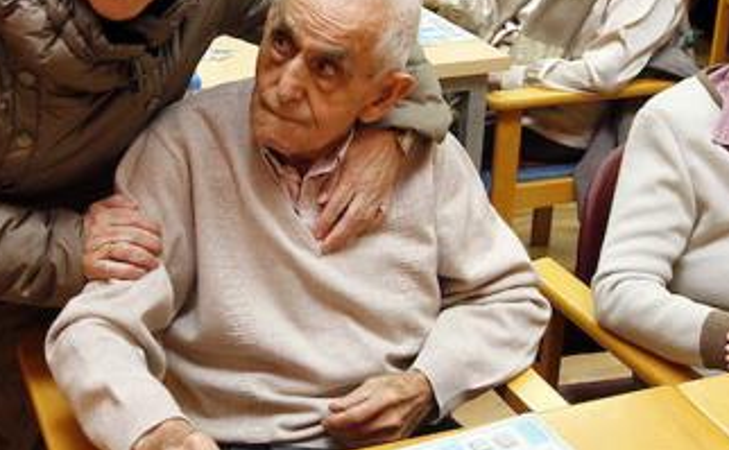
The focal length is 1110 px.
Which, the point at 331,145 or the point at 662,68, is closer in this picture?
the point at 331,145

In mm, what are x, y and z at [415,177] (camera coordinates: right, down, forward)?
(68, -64, 1497)

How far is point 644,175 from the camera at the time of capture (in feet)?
5.59

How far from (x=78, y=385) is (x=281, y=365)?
0.96 feet

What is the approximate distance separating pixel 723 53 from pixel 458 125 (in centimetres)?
323

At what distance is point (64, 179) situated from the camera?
1394 mm

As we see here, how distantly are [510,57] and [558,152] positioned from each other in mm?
278

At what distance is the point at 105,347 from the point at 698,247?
0.95 m

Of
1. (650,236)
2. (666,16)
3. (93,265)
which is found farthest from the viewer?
(666,16)

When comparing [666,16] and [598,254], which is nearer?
[598,254]

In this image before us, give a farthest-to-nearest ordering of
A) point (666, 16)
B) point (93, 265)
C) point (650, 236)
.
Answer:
point (666, 16), point (650, 236), point (93, 265)

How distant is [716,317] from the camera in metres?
1.53

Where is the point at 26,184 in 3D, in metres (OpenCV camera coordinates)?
(-0.42, -0.05, 1.37)

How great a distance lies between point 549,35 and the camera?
2931 mm

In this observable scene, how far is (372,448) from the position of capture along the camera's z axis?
49.7 inches

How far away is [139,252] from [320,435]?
1.11 feet

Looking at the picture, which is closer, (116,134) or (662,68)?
(116,134)

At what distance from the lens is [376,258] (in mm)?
1465

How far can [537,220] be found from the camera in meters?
3.43

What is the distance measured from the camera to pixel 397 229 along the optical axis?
1477mm

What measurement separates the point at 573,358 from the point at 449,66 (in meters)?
0.85

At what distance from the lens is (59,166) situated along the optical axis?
4.47ft

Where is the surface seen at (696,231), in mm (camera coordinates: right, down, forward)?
(508, 9, 1724)
